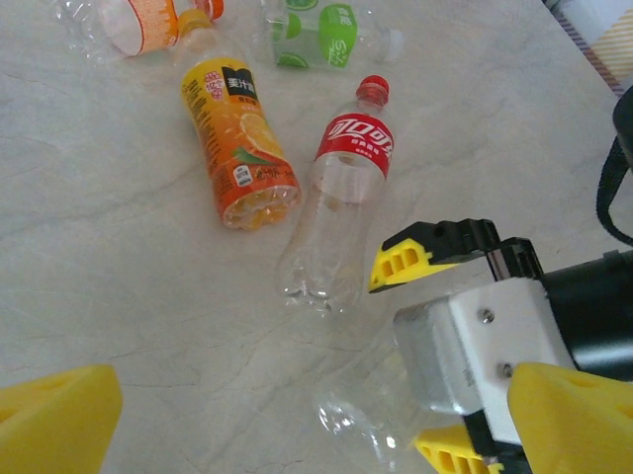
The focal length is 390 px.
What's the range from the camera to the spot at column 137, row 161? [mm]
about 309 millimeters
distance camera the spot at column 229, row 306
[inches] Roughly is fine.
about 11 inches
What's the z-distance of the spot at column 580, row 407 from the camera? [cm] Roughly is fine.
about 7 centimeters
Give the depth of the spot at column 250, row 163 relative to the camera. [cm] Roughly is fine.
about 27 centimeters
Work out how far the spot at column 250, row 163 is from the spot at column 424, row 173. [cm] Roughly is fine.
about 20 centimeters
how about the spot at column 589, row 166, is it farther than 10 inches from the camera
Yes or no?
yes
